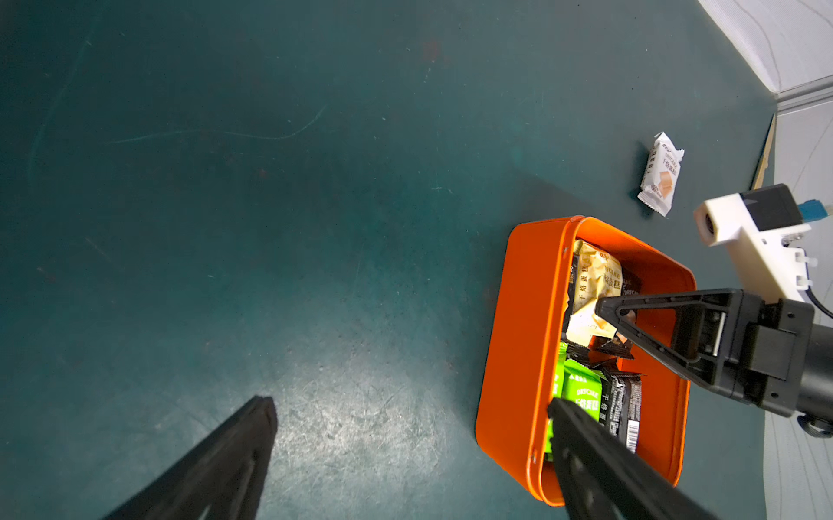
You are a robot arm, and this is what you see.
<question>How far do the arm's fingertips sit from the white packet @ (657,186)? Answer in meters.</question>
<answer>0.376 m in a straight line.</answer>
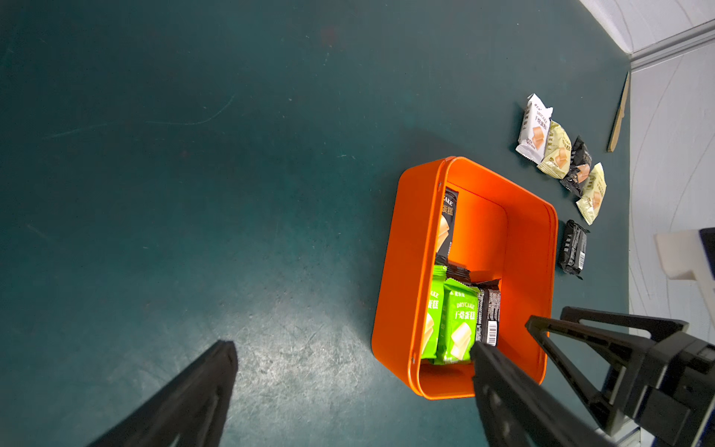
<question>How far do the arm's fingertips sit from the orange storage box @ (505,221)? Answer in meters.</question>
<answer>0.298 m in a straight line.</answer>
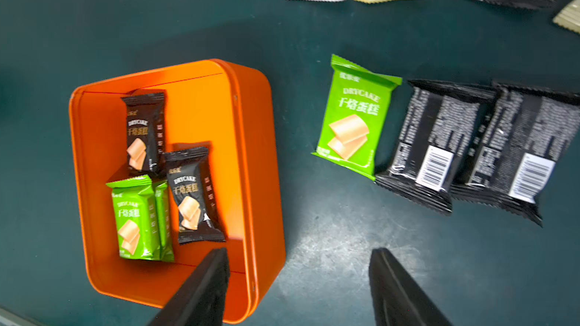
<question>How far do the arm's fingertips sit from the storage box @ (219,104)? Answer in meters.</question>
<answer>0.183 m in a straight line.</answer>
